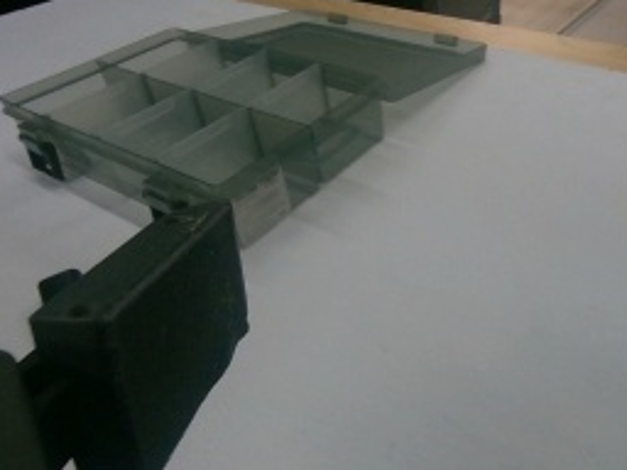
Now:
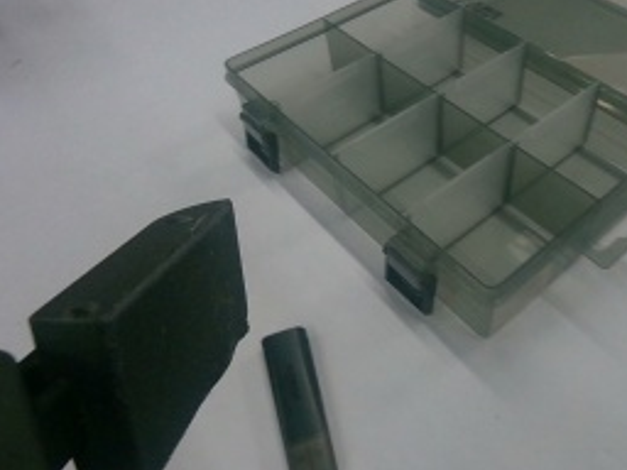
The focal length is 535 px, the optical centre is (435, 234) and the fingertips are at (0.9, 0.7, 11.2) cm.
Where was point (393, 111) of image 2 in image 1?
[153, 105]
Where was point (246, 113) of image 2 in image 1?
[23, 132]
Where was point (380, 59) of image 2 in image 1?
[144, 77]
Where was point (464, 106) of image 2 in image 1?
[211, 93]
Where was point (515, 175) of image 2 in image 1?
[260, 134]
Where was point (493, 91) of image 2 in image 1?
[247, 88]
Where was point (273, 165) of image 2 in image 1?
[58, 175]
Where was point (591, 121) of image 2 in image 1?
[327, 97]
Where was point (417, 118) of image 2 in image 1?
[174, 106]
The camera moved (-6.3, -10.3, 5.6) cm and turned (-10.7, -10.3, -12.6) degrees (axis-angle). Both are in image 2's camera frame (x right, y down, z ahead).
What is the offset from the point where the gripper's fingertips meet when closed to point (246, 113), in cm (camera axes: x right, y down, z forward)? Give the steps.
Same point in image 1: (23, 132)
Lens distortion: small
Corrected for the turn = (23, 132) rotated by (10.7, 10.3, 12.6) degrees = (177, -34)
Parallax in y = -34 - 113 = -147 px
Pixels from centre = -34 - 234 = -268 px
Depth = (focal length * move down - pixels from centre * move ahead) / parallax = (535 * (-10.3) - (-268) * 5.6) / (-147) = (-5510.5 - (-1500.8)) / (-147) = -4009.7 / (-147) = 27.3 cm
Right of the camera = (x - centre x) * depth / focal length = (246 - 435) * 27.3 / 535 = -9.6 cm
Down from the camera = (y - centre y) * depth / focal length = (113 - 234) * 27.3 / 535 = -6.2 cm
From the fingertips = (right, down, depth) - fingertips = (-9.6, -6.2, 27.3) - (0.9, 0.7, 11.2) = (-10.5, -6.9, 16.1) cm
Between the fingers? no
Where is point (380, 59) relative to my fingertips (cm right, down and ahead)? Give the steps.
Same point in image 1: (144, 77)
Lens distortion: small
Corrected for the turn = (144, 77) rotated by (10.7, 10.3, 12.6) degrees = (291, -74)
Parallax in y = -74 - 59 = -133 px
Pixels from centre = -74 - 234 = -308 px
Depth = (focal length * move down - pixels from centre * move ahead) / parallax = (535 * (-10.3) - (-308) * 5.6) / (-133) = (-5510.5 - (-1724.8)) / (-133) = -3785.7 / (-133) = 28.5 cm
Right of the camera = (x - centre x) * depth / focal length = (380 - 435) * 28.5 / 535 = -2.9 cm
Down from the camera = (y - centre y) * depth / focal length = (59 - 234) * 28.5 / 535 = -9.3 cm
From the fingertips = (right, down, depth) - fingertips = (-2.9, -9.3, 28.5) - (0.9, 0.7, 11.2) = (-3.8, -10.0, 17.3) cm
Between the fingers? no
